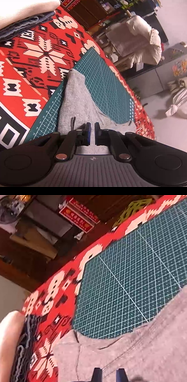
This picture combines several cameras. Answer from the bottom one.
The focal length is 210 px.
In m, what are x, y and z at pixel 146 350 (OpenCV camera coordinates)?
(0.047, 0.054, 0.176)

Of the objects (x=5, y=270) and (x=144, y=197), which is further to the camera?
(x=5, y=270)

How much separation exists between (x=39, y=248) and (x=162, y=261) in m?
2.56

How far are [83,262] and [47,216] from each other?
2220 millimetres

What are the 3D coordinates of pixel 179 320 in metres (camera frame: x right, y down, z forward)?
(0.071, 0.025, 0.162)

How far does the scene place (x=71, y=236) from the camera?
8.028ft

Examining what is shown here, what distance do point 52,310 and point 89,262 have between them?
128mm

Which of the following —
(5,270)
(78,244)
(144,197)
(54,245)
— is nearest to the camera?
(144,197)

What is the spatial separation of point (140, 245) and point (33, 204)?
92.16 inches

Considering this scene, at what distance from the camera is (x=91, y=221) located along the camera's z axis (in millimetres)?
2103

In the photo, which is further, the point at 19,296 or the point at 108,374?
the point at 19,296

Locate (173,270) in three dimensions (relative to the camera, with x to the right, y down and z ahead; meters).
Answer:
(0.090, -0.022, 0.226)

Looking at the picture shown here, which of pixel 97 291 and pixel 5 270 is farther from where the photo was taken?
pixel 5 270

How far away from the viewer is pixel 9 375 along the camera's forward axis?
14.06 inches

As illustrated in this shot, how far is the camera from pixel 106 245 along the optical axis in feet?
1.33

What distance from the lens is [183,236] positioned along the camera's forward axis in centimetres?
24.5

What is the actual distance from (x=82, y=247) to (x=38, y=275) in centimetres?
70.9

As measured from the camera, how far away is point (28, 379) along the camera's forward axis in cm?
37.1

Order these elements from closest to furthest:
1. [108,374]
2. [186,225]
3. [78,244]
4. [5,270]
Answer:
[108,374]
[186,225]
[5,270]
[78,244]

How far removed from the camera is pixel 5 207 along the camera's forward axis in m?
2.16

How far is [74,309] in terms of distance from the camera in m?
0.36

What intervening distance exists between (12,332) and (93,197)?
169.2 cm

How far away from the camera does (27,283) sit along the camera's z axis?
1.88 metres
